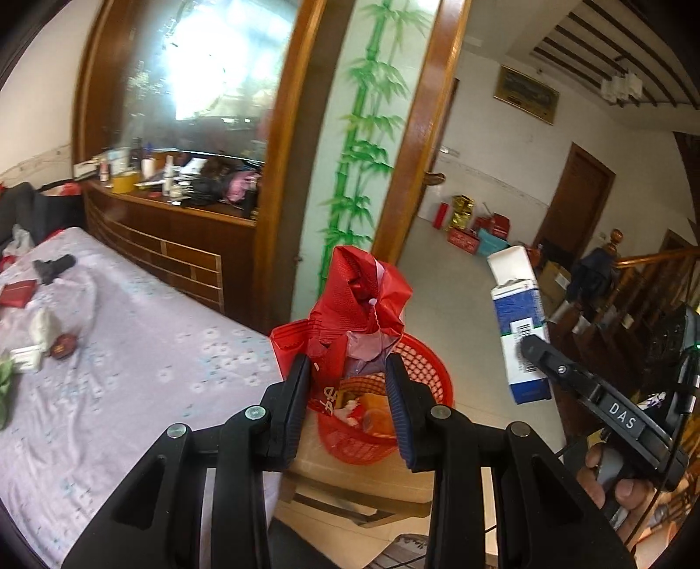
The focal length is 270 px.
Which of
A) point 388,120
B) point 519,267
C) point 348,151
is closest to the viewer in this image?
point 519,267

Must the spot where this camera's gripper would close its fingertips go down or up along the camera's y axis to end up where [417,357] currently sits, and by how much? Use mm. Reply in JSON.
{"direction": "down", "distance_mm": 73}

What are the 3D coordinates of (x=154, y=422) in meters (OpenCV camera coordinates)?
(-0.242, 0.163, 0.240)

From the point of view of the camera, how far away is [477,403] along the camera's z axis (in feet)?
4.60

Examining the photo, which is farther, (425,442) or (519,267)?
(519,267)

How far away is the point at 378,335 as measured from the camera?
0.11m

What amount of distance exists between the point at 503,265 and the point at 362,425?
344 mm

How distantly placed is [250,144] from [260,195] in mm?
210

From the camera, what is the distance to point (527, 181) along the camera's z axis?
316.2 cm

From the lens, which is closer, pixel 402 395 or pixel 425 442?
pixel 425 442

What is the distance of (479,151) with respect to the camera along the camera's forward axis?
10.570 ft

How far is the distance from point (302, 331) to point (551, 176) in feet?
14.90

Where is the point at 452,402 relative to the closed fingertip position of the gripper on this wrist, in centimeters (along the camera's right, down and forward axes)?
(14.6, 12.2, 20.7)

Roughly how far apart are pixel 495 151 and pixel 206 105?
393.9cm

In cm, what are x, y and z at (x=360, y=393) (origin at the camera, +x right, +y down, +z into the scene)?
(2.1, 18.3, 45.8)

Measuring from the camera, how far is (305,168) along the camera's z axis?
547 mm

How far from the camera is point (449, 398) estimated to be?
344 millimetres

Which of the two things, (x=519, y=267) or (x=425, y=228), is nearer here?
(x=519, y=267)

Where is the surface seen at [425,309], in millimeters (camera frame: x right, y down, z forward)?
(615, 145, 2085)

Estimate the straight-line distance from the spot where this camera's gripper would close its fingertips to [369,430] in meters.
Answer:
0.33

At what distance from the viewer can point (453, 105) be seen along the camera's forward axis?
9.826 feet

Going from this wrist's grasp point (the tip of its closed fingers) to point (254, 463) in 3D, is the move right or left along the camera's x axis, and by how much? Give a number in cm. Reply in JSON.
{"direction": "left", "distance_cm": 2.3}

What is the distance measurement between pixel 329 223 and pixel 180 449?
2.069ft

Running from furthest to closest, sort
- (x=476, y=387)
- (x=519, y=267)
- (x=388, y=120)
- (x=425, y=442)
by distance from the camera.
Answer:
(x=476, y=387)
(x=388, y=120)
(x=519, y=267)
(x=425, y=442)

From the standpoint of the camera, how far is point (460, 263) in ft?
9.95

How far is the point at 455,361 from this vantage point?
5.485ft

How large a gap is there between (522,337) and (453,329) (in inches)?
76.04
